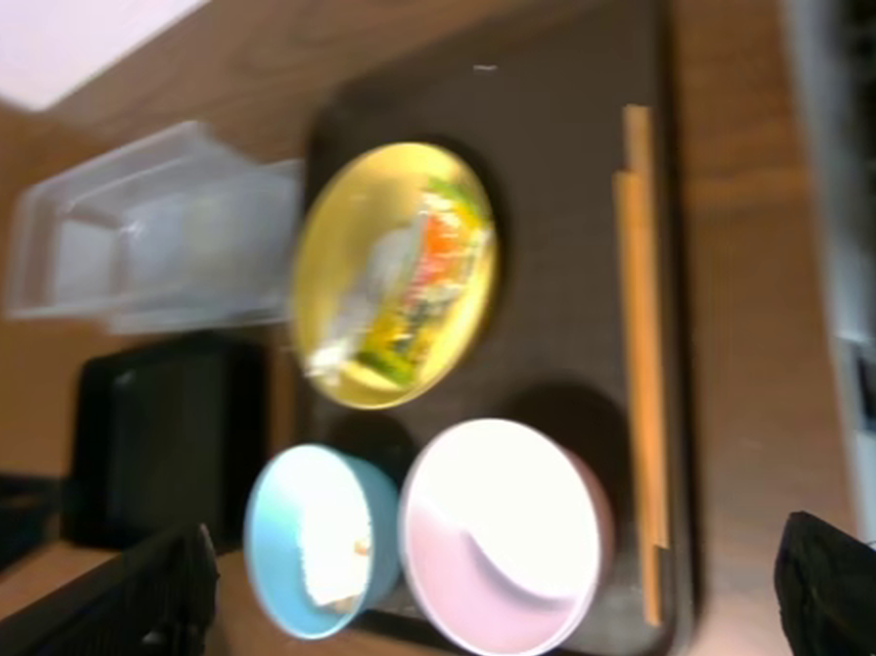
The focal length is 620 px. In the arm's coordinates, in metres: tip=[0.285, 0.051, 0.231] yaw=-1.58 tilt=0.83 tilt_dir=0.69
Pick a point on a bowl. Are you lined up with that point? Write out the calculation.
Bowl: pixel (508, 516)
Spot straight below the gripper: (778, 492)
Gap right in the picture ≈ -0.144 m
Gap up in the picture ≈ -0.019 m
Picture right, in the arm's axes = (cos(yaw), sin(yaw)) = (cos(-1.58), sin(-1.58)) = (-0.009, -1.000)
Picture up, in the arm's axes = (-sin(yaw), cos(yaw)) = (1.000, -0.009)
Move = gap right · picture right + gap up · picture up = -0.144 · (-0.009, -1.000) + (-0.019) · (1.000, -0.009) = (-0.018, 0.144) m
Target = tip + move = (0.285, 0.051) + (-0.018, 0.144) = (0.267, 0.195) m
Length of the move = √((-0.018)² + 0.144²) = 0.145 m
Lined up (within 0.02 m)? 0.145 ≥ 0.02, so no
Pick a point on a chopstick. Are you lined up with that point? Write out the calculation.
Chopstick: pixel (631, 181)
Spot straight below the gripper: (778, 492)
Gap right in the picture ≈ -0.064 m
Gap up in the picture ≈ 0.166 m
Picture right, in the arm's axes = (cos(yaw), sin(yaw)) = (cos(-1.58), sin(-1.58)) = (-0.009, -1.000)
Picture up, in the arm's axes = (-sin(yaw), cos(yaw)) = (1.000, -0.009)
Move = gap right · picture right + gap up · picture up = -0.064 · (-0.009, -1.000) + 0.166 · (1.000, -0.009) = (0.167, 0.063) m
Target = tip + move = (0.285, 0.051) + (0.167, 0.063) = (0.452, 0.114) m
Length of the move = √(0.167² + 0.063²) = 0.178 m
Lined up (within 0.02 m)? 0.178 ≥ 0.02, so no
